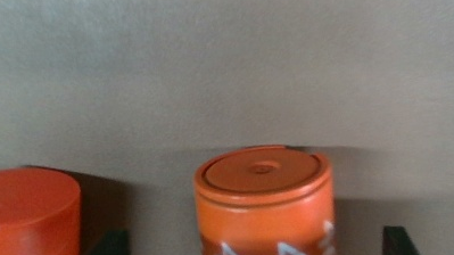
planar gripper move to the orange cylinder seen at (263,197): 4 mm right, 28 mm up.
